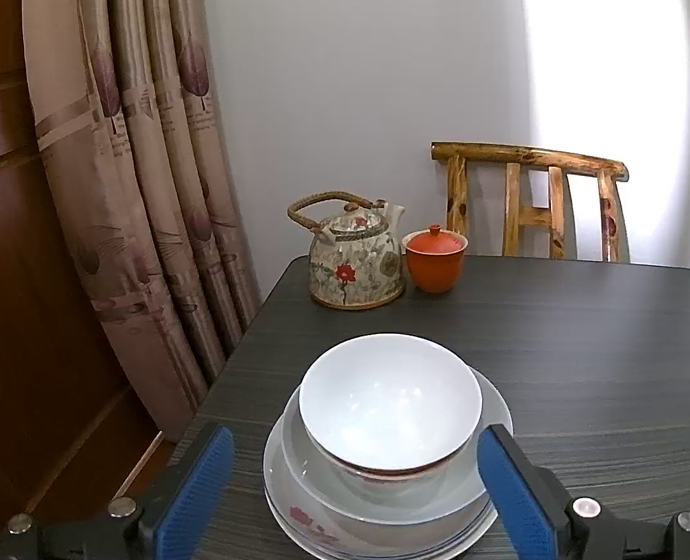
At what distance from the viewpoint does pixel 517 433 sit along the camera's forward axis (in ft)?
0.974

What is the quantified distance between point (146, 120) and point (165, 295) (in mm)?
358

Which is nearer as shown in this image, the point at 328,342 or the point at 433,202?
the point at 328,342

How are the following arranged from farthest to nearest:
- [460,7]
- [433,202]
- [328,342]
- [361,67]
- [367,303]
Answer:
1. [433,202]
2. [361,67]
3. [460,7]
4. [367,303]
5. [328,342]

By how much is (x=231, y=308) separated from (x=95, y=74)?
0.639 m

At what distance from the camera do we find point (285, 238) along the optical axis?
3.085ft

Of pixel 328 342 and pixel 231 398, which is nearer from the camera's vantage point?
pixel 231 398

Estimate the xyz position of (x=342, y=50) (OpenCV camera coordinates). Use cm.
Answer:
(-0.7, -47.2, 69.9)

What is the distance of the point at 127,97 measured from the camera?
23.20 inches

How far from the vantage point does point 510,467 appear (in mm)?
84

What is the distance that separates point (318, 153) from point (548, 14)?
0.572 metres

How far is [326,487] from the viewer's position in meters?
0.199

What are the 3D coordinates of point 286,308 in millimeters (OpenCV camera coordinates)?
(-80, 38, 527)

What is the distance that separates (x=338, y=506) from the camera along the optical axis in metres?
0.190

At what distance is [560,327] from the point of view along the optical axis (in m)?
0.423

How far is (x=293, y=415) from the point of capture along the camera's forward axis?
0.789ft

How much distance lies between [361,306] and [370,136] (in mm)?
431

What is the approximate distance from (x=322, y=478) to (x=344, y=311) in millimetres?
309

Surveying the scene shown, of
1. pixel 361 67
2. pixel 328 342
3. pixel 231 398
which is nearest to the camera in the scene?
pixel 231 398

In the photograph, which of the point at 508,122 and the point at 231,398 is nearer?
the point at 231,398

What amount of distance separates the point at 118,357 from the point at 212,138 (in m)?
0.545

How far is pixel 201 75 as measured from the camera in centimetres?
74.9

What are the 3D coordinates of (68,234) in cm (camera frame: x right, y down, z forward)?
(-55.0, -10.6, 63.5)
